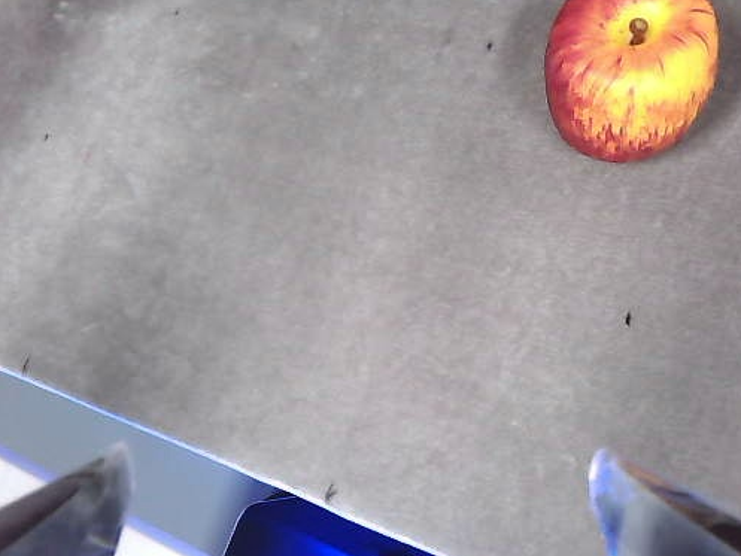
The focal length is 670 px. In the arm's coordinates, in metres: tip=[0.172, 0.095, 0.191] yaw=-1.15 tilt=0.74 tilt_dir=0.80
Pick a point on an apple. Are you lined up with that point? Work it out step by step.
Apple: pixel (631, 46)
Spot straight below the gripper: (494, 517)
Gap right in the image ≈ 0.072 m
Gap up in the image ≈ 0.177 m
Image right, in the arm's axes = (cos(yaw), sin(yaw)) = (cos(-1.15), sin(-1.15)) = (0.408, -0.913)
Image up, in the arm's axes = (-sin(yaw), cos(yaw)) = (0.913, 0.408)
Move = gap right × image right + gap up × image up = 0.072 × (0.408, -0.913) + 0.177 × (0.913, 0.408) = (0.191, 0.006) m
New position = tip + move = (0.172, 0.095) + (0.191, 0.006) = (0.363, 0.101) m
Distance to move = √(0.191² + 0.006²) = 0.191 m
Lined up (within 0.02 m)? 0.191 ≥ 0.02, so no
